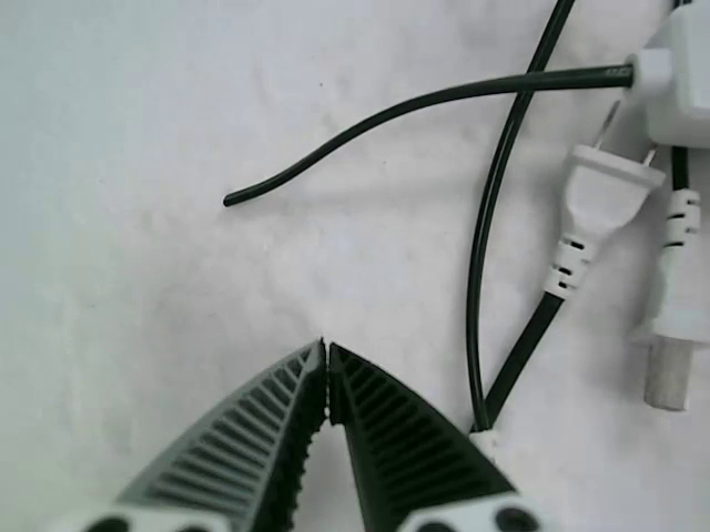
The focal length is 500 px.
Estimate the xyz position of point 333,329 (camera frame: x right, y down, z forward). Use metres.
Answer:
(-0.008, 0.021, 0.168)

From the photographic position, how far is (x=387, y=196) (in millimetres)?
164

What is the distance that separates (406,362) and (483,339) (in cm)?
2.5

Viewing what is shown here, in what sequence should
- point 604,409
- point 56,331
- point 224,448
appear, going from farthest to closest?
point 56,331
point 604,409
point 224,448

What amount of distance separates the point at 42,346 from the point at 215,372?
0.097m

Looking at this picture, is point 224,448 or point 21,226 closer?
point 224,448

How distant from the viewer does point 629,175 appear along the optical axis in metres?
0.133

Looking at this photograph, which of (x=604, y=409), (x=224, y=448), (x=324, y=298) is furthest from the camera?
(x=324, y=298)

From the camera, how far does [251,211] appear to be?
0.184 metres

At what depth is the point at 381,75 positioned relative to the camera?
0.551 ft

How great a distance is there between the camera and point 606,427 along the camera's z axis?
0.135m

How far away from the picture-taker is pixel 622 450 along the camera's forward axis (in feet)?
0.437

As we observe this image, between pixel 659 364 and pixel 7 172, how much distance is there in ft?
0.923

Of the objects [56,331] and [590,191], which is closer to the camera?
[590,191]

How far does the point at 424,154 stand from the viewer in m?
0.160

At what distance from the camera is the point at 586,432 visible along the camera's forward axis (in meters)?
0.137

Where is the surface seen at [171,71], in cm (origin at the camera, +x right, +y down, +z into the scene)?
(-7.6, -7.9, 20.6)

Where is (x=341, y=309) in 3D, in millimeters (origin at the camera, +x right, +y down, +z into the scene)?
(-6, 15, 167)

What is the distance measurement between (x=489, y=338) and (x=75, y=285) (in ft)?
0.578

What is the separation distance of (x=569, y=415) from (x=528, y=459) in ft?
0.056

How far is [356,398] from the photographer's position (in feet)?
0.364

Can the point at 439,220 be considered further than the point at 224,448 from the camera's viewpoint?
Yes

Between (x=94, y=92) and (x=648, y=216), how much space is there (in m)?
0.223
